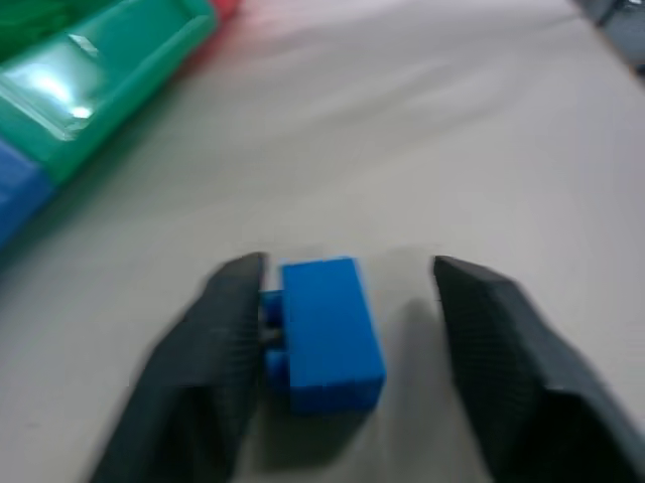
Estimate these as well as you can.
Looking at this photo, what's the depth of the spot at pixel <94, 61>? 5 inches
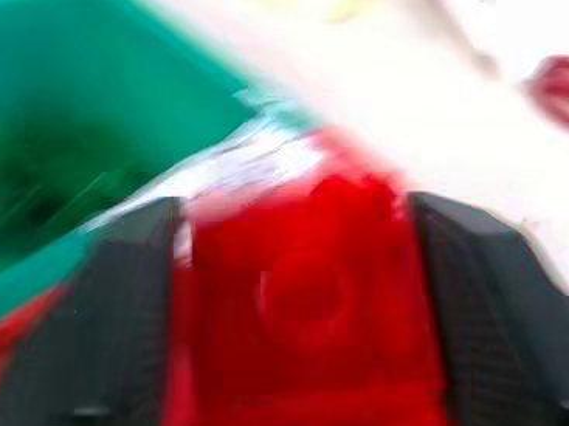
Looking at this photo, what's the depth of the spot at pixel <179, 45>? 9 inches
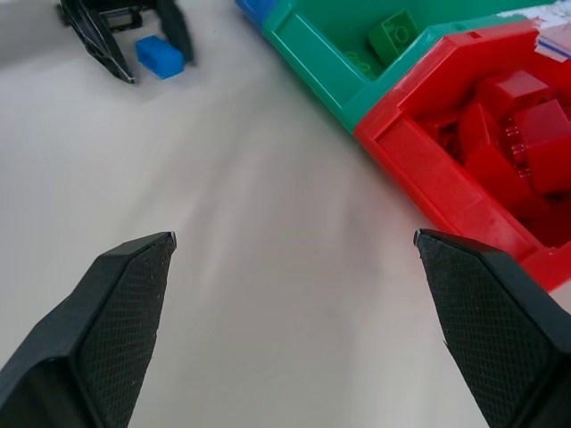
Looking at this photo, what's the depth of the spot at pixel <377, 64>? 11 inches
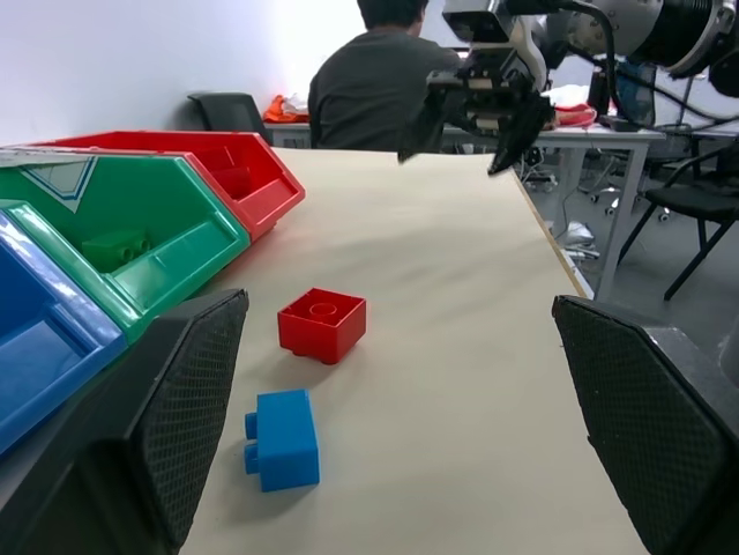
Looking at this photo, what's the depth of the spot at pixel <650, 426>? 3 inches
